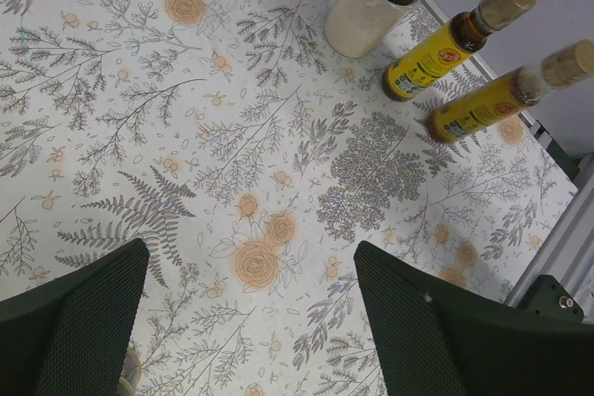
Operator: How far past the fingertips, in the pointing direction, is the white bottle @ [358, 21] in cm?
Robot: 27.4
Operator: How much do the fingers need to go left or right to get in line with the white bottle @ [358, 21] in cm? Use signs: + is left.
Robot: -10.0
